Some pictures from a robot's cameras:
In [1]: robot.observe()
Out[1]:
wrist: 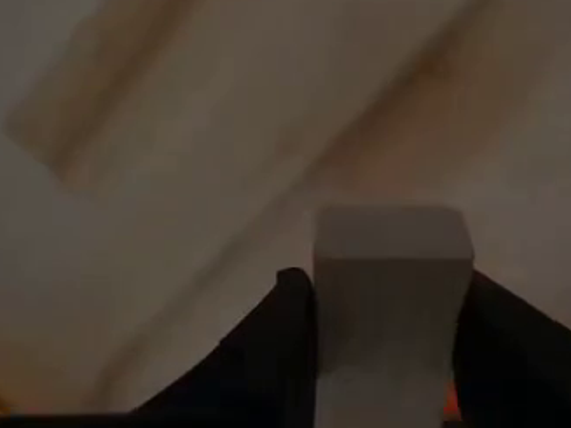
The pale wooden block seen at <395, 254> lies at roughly 86mm from the camera.
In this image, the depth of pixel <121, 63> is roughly 202mm.
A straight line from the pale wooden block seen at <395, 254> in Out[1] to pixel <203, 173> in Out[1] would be 136mm long.
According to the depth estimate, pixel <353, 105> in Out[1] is 197mm from the camera.
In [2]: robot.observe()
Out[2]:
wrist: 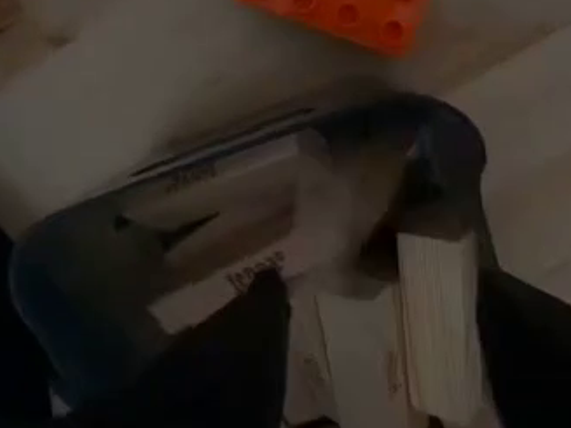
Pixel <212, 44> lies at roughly 217mm from the camera.
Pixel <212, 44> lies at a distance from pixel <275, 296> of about 150mm.
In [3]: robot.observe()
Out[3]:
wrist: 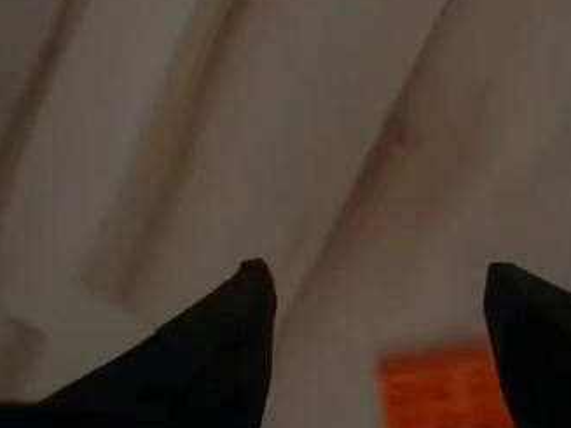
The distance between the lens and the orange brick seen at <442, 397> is 226mm.
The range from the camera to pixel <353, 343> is 250mm.
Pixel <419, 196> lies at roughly 234mm from the camera.
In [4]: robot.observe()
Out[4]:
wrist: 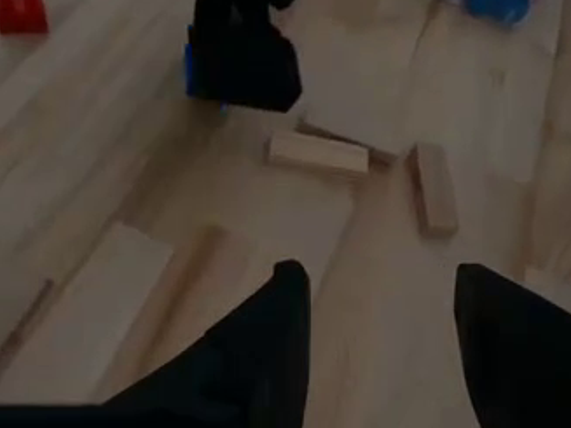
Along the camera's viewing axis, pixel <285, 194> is 401mm out.
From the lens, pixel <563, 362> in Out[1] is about 66mm away.
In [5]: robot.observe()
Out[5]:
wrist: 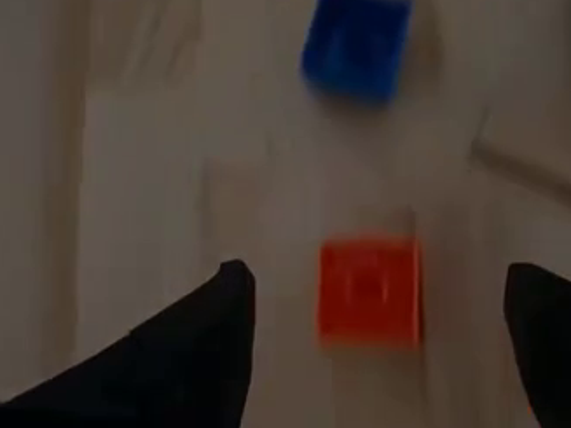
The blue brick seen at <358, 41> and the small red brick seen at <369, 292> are 85mm apart.
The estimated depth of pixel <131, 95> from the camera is 225mm.
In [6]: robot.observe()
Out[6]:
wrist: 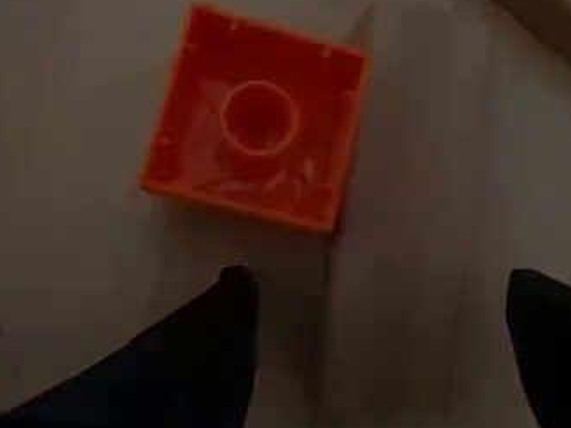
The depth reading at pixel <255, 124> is 98mm.
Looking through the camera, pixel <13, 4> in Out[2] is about 217mm away.
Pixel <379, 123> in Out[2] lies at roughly 175mm from the camera.
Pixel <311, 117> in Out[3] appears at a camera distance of 236mm.
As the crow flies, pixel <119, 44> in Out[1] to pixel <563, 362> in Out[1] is 179mm.
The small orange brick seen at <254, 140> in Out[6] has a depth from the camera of 98mm.
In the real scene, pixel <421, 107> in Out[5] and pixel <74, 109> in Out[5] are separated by 135mm, point to point.
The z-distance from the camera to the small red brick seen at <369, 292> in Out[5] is 176mm.
